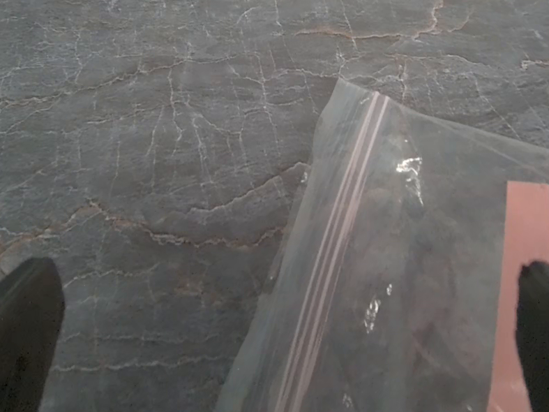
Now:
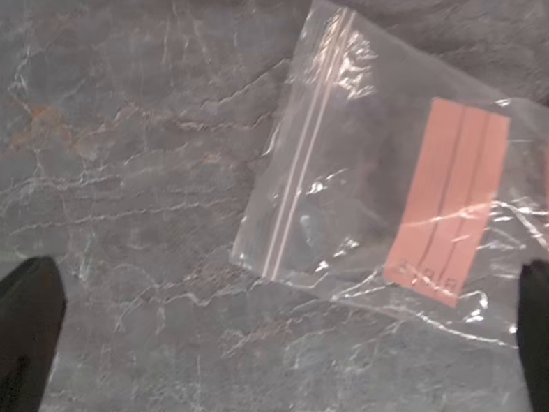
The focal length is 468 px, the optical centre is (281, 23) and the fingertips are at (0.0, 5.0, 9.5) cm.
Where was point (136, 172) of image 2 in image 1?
[75, 303]
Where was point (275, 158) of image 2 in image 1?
[282, 277]
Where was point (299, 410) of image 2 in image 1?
out of view
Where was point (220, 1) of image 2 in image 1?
[227, 94]
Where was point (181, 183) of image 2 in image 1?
[137, 324]
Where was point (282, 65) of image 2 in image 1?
[297, 168]
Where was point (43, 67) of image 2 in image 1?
out of view
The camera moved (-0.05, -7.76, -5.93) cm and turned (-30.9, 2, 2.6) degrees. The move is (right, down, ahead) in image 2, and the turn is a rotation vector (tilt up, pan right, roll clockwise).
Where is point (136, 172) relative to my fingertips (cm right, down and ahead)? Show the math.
Match in image 1: (75, 303)
Lens distortion: small
With the camera's turn undone = (75, 303) rotated by (30.9, -2, -2.6) degrees = (93, 32)
Shift in y = 32 - 172 = -140 px
Pixels from centre = 32 - 23 = 9 px
Depth = (focal length * move down - pixels from centre * move ahead) / shift = (468 * (-7.76) - 9 * (-5.93)) / (-140) = (-3631.68 - (-53.37)) / (-140) = -3578.31 / (-140) = 25.6 cm
Right of the camera ~ -8.0 cm
Down from the camera ~ 7.7 cm
Offset = (right, down, depth) - fingertips = (-8.0, 7.7, 25.6) - (0.0, 5.0, 9.5) = (-8.0, 2.7, 16.1) cm
Would the fingertips close on that exact spot? no
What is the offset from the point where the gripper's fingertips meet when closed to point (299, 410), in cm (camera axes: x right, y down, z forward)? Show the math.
Match in image 1: out of view, so can't triangulate
Estimated depth ~ 23.2 cm
Right of the camera ~ 0.9 cm
Down from the camera ~ 18.0 cm
Offset = (right, down, depth) - fingertips = (0.9, 18.0, 23.2) - (0.0, 5.0, 9.5) = (0.9, 13.0, 13.7) cm
Would the fingertips close on that exact spot? no
